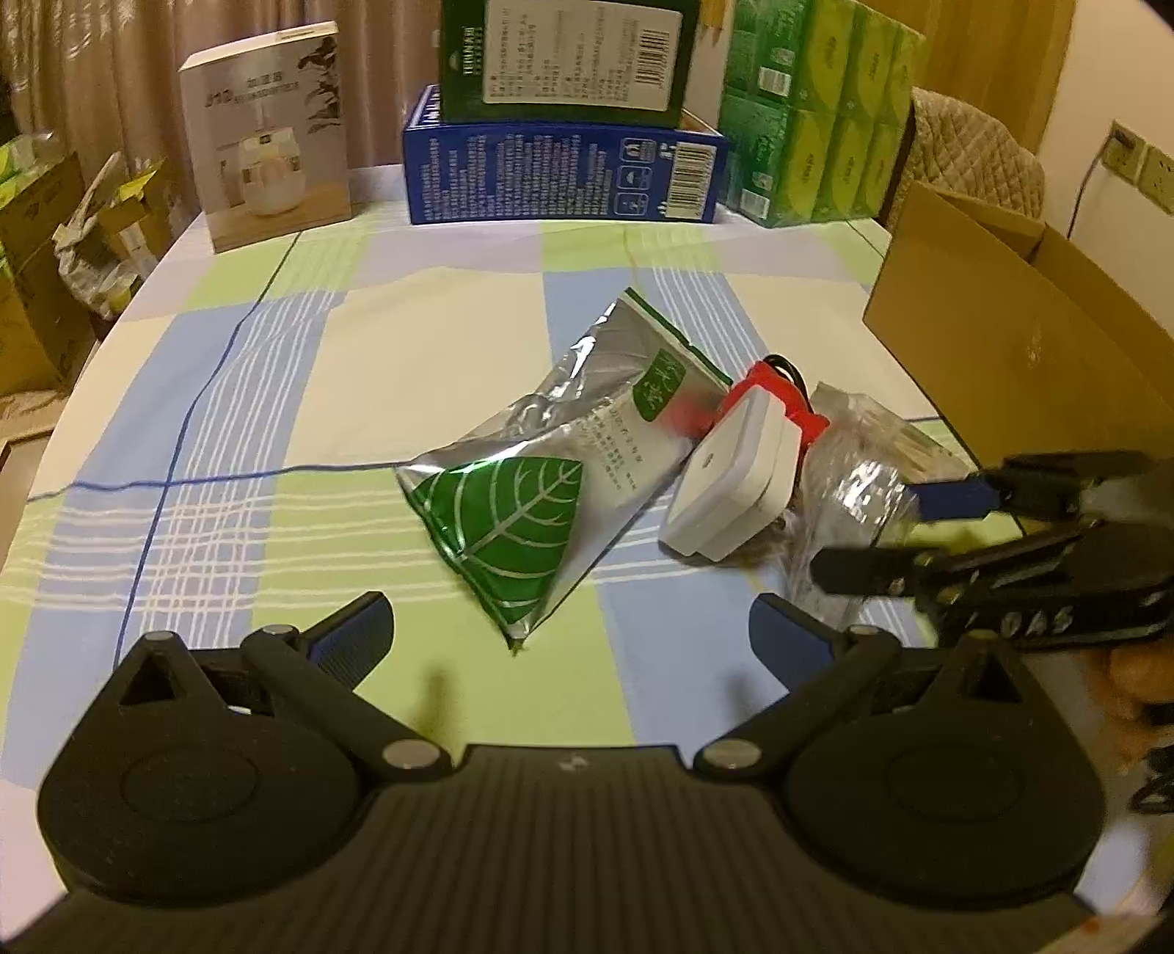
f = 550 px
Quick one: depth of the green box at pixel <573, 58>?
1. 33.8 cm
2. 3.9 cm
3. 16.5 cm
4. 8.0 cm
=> 1
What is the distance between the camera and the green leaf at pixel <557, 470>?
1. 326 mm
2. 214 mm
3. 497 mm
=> 2
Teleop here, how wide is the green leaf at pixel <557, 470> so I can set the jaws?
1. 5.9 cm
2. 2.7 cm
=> 1
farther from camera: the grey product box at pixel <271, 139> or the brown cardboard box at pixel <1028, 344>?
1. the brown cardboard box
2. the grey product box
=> 2
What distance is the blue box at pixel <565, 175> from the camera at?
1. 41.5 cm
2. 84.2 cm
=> 1
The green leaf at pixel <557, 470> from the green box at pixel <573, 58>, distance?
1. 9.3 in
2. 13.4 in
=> 2
